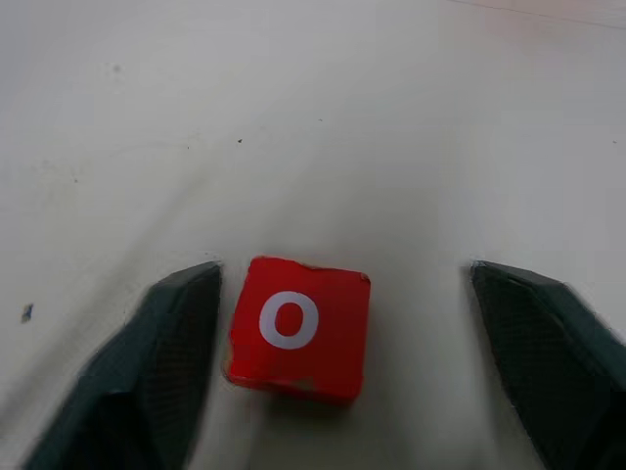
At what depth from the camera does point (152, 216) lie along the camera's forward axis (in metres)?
0.115

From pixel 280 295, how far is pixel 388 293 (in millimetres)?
30

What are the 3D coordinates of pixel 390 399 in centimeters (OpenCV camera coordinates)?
(1.9, 3.8, 8.8)

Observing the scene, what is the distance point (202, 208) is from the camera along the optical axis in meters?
0.118

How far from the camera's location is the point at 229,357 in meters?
0.084

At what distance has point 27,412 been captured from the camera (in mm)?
85

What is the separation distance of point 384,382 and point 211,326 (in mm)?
43

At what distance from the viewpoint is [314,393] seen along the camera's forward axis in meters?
0.081

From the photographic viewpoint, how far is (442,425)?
85 millimetres

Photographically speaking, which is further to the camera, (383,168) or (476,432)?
(383,168)

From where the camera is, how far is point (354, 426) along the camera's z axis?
8.5cm

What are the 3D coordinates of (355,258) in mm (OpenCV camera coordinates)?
(13, 7, 109)

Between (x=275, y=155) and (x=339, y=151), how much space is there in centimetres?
2.2

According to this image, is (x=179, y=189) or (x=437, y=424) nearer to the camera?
(x=437, y=424)

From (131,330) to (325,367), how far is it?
0.039m

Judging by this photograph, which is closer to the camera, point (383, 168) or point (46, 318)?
point (46, 318)

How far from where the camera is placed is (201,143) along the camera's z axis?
0.133m

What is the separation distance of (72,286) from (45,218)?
0.027 m

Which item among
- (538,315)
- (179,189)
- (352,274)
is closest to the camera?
(538,315)

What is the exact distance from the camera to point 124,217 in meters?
0.115

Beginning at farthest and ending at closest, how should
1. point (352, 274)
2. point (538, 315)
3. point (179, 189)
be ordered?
point (179, 189) → point (352, 274) → point (538, 315)

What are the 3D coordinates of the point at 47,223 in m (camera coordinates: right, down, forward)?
(-0.077, -0.003, 0.113)

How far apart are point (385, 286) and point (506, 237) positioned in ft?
0.136
